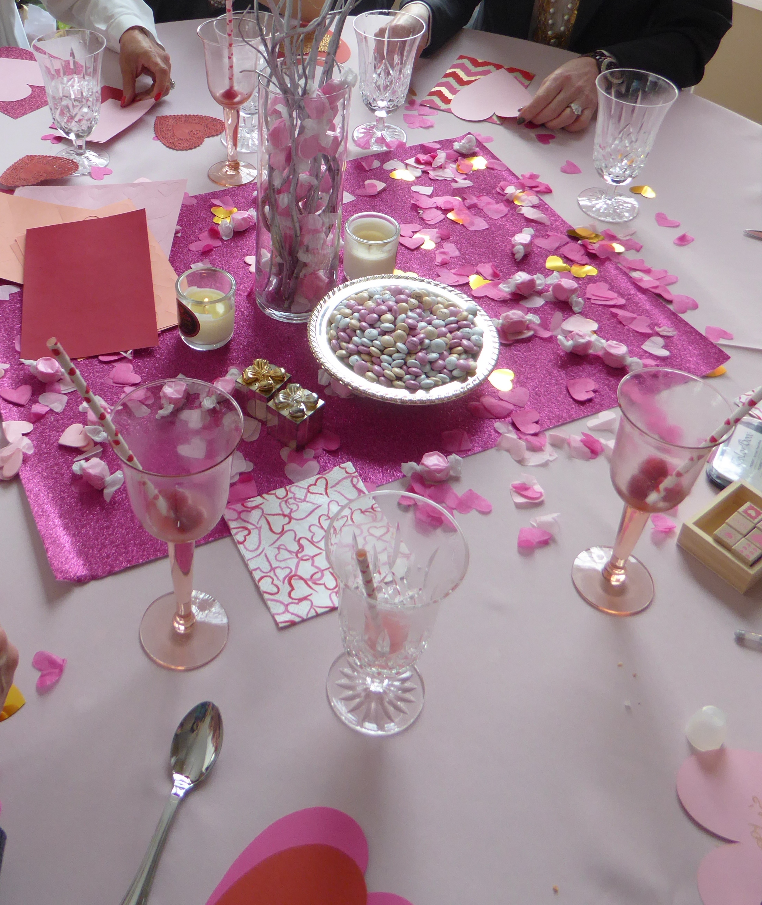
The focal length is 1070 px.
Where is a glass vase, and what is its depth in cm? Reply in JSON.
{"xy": [299, 195], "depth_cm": 87.7}
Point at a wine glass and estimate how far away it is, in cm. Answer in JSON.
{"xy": [179, 502], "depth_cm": 67.0}
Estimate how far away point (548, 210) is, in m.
1.107
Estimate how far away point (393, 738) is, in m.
0.698
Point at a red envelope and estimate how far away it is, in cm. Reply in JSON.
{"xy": [88, 287], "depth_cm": 94.1}
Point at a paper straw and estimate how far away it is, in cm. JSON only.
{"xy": [92, 403], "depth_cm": 63.5}
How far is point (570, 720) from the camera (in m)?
0.711
